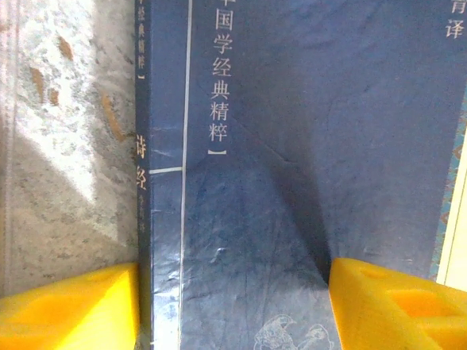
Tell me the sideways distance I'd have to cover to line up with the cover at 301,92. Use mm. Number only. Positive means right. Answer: +17
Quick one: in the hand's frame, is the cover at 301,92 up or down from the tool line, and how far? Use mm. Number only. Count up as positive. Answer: +53
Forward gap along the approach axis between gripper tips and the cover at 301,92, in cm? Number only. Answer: 1.1
